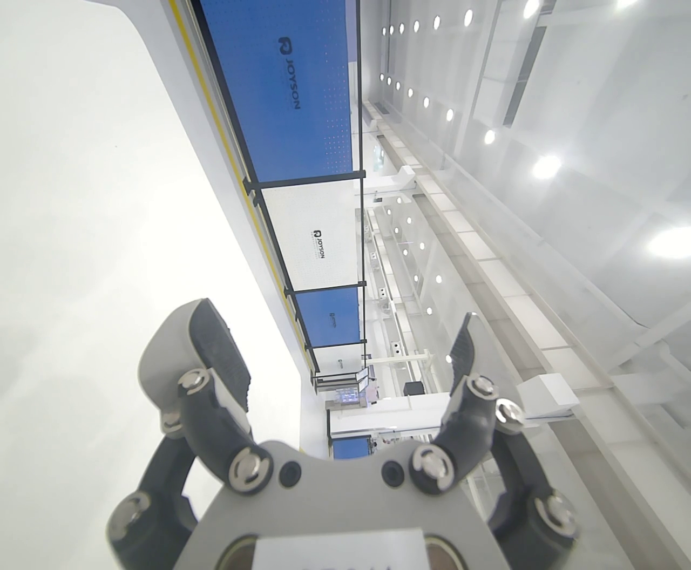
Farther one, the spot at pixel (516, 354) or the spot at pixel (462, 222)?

spot at pixel (462, 222)

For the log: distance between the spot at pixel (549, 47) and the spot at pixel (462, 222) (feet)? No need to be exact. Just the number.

10

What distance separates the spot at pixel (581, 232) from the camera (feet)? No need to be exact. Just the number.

11

